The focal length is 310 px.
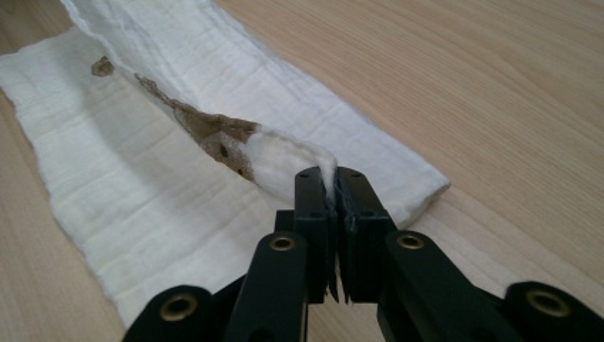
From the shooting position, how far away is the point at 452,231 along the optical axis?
0.492 ft

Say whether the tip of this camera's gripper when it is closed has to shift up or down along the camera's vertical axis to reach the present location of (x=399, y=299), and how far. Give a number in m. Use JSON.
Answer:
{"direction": "down", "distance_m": 0.021}

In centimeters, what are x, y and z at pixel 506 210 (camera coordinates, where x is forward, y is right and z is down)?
(15.4, 10.3, 2.0)

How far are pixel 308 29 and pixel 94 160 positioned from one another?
0.561ft

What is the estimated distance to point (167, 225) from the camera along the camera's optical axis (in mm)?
157

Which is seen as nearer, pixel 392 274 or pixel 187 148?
pixel 392 274

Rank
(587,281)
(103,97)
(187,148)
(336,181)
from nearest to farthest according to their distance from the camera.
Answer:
(336,181)
(587,281)
(187,148)
(103,97)

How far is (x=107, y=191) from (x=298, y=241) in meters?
0.145

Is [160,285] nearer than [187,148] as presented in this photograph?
Yes

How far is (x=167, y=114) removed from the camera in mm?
193

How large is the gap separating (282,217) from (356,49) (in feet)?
0.564

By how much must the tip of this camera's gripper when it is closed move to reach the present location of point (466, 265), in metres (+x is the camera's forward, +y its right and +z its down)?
(0.029, 0.067, 0.037)

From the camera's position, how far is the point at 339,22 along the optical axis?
0.238 meters

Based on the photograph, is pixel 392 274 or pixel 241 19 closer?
pixel 392 274

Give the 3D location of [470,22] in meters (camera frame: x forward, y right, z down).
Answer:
(0.232, 0.128, -0.112)

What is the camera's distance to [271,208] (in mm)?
158

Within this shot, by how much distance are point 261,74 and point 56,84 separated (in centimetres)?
14.5

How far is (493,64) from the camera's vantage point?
0.208 meters

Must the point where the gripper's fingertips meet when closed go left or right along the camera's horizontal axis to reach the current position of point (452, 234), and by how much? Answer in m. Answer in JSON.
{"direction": "right", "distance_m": 0.064}

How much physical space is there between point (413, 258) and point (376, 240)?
11 millimetres

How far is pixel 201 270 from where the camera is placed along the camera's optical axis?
0.478 feet

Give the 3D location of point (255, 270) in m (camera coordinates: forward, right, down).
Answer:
(0.061, -0.009, 0.020)

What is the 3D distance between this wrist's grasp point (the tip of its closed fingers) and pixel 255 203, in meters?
0.060

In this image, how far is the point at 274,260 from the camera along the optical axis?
0.209 feet

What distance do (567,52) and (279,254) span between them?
0.257 m

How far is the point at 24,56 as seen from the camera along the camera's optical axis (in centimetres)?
23.3

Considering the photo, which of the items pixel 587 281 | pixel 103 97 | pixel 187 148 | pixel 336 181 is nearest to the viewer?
pixel 336 181
